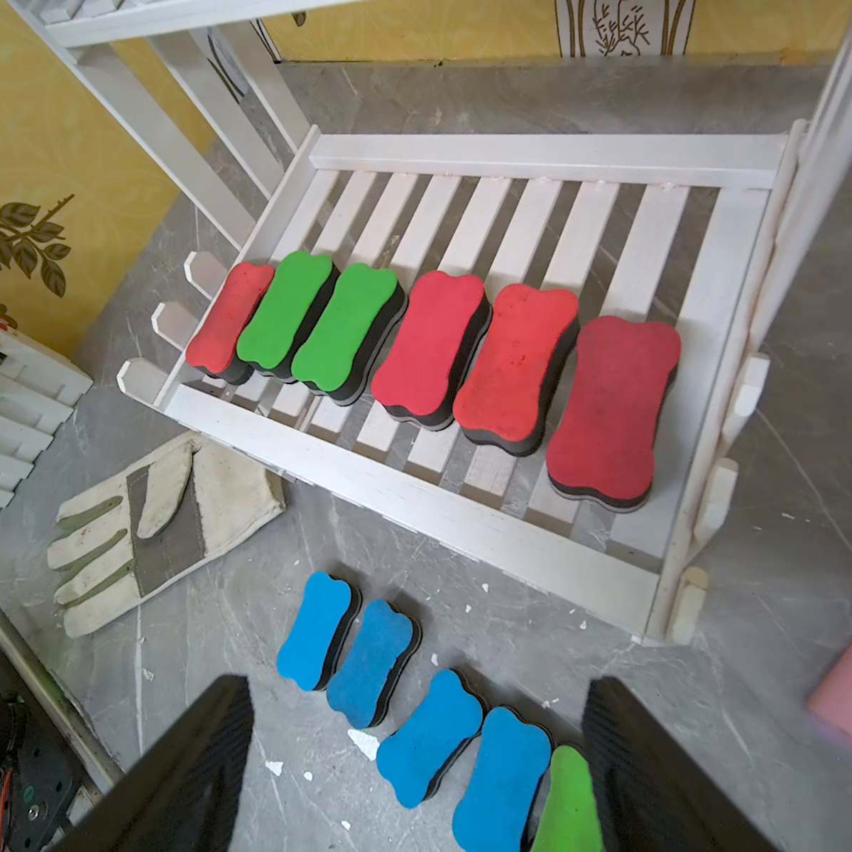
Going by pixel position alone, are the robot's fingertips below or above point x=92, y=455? below
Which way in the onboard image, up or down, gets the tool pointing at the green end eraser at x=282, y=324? up
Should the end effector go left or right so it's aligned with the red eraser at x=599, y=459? right
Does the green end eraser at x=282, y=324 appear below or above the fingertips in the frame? above
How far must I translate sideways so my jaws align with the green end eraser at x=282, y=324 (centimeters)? left: 7.2cm
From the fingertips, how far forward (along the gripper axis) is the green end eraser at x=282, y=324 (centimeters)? about 20.2cm
